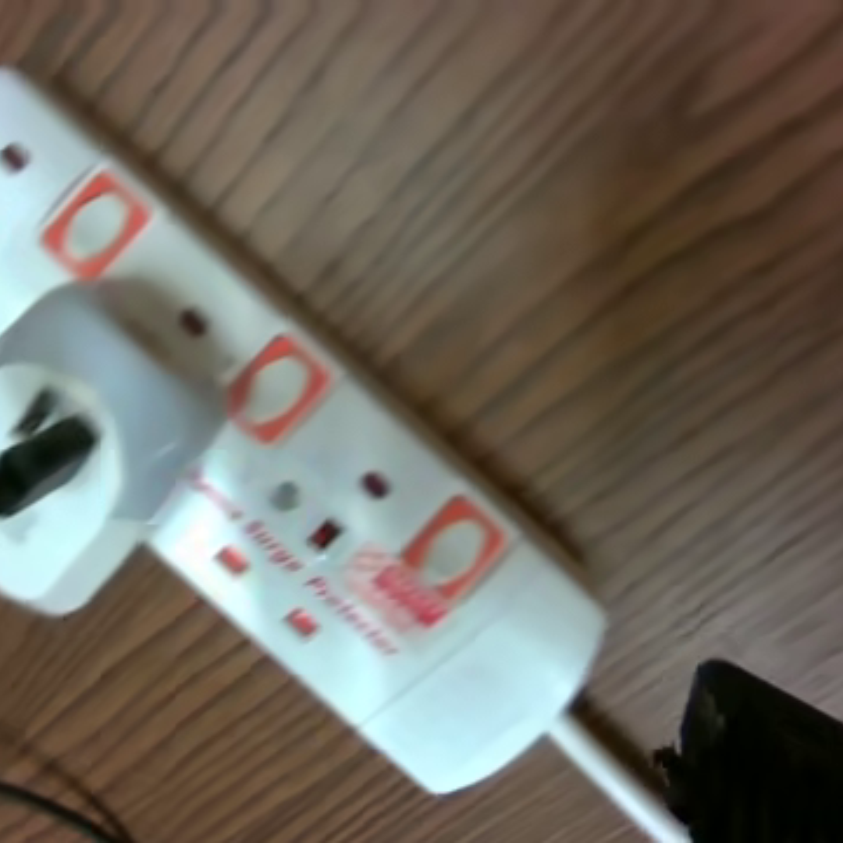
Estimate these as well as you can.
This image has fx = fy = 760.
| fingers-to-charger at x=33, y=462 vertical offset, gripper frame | 0.4 inches up. |
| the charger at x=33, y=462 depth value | 5.1 inches. |
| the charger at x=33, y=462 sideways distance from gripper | 1.9 inches left. |
